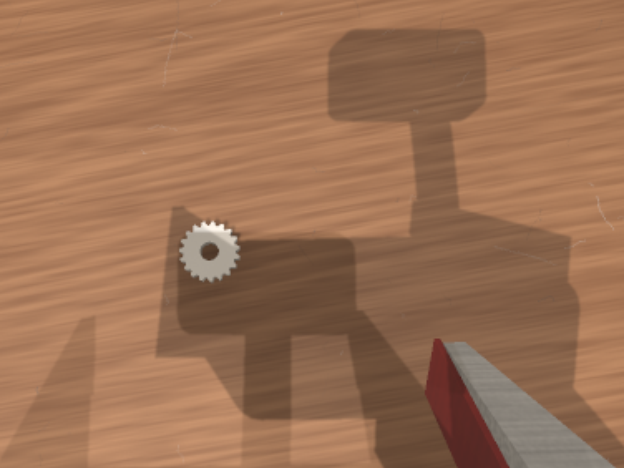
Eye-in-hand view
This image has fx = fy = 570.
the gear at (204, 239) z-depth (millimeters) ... 234
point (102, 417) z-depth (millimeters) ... 225
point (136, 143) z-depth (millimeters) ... 245
